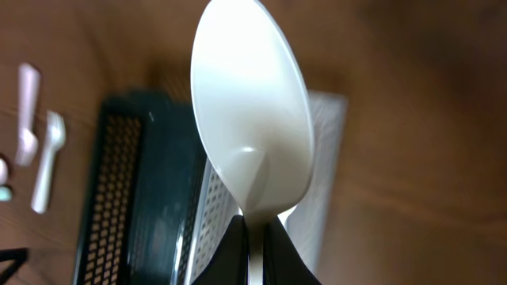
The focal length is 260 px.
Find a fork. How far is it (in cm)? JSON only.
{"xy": [55, 133], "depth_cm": 39.5}
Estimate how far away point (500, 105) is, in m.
0.28
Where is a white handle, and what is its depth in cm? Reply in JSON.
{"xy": [43, 184], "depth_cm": 39.7}
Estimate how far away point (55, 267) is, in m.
0.40
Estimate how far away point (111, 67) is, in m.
0.38
